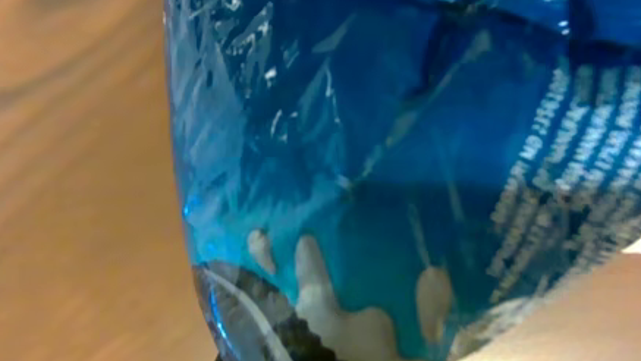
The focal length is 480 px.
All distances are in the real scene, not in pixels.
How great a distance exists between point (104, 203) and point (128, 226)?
2.0 centimetres

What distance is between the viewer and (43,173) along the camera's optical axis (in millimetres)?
271

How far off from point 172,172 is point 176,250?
4.5 cm

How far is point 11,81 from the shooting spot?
266 millimetres

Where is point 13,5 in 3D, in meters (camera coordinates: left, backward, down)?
(0.181, -0.262, -0.103)

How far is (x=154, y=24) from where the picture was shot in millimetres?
261

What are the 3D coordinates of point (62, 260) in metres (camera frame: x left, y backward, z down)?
(0.155, -0.275, 0.048)

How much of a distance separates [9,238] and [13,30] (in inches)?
4.92

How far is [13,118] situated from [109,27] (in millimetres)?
80

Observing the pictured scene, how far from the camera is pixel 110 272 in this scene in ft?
0.90

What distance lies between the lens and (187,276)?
10.76 inches

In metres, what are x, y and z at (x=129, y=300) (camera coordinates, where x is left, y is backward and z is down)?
(0.113, -0.276, 0.071)

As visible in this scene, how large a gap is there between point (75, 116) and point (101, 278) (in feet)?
0.32

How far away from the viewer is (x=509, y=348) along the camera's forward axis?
27.2 cm

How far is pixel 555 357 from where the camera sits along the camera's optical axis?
0.27 metres

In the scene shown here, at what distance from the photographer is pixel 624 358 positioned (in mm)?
270

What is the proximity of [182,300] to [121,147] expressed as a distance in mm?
96

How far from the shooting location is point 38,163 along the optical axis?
0.887 ft
